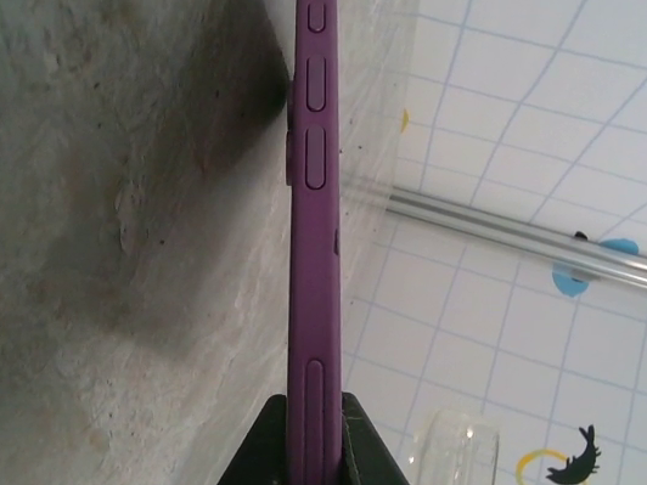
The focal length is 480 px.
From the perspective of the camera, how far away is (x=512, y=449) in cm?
58.8

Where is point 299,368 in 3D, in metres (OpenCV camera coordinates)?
(-0.004, 0.019, 0.073)

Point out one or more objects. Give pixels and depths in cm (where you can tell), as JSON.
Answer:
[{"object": "purple phone", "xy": [314, 229], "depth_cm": 8.0}, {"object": "clear case", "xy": [453, 460]}]

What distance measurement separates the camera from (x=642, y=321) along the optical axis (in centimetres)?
63.3

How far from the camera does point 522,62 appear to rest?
1.376 ft

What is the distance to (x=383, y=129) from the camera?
382 millimetres

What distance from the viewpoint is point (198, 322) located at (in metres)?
0.138

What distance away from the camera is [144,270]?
0.329ft

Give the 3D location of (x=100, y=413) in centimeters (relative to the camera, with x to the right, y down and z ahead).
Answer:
(-4.8, 3.7, 10.0)

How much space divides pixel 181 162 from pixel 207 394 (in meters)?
0.094

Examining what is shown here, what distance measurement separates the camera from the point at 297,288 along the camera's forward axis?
77 millimetres

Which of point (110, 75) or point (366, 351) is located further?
point (366, 351)

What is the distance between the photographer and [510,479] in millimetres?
576

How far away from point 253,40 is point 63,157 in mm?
66

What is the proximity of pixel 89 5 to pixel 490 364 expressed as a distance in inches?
25.31

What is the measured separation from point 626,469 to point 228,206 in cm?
65.3

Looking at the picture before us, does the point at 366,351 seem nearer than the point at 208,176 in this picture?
No

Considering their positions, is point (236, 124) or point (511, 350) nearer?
point (236, 124)
